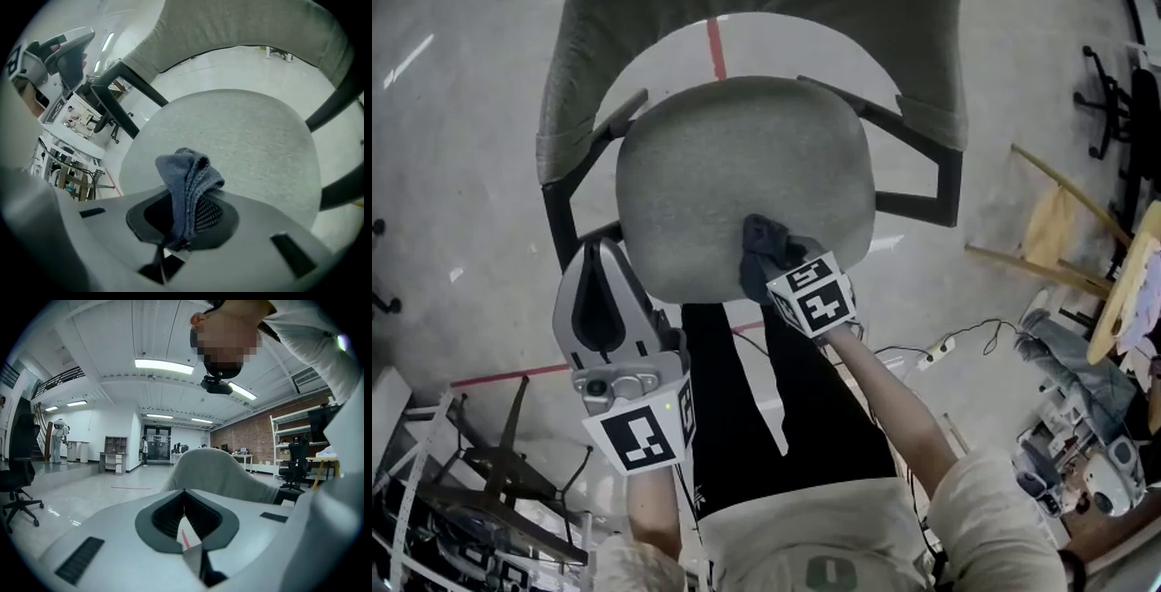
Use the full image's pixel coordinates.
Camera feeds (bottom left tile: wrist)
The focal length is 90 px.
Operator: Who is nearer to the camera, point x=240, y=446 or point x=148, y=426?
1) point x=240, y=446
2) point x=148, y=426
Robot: 1) point x=240, y=446
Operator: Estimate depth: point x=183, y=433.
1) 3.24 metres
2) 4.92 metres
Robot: 2) 4.92 metres
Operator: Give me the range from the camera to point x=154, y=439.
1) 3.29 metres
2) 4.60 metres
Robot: 2) 4.60 metres
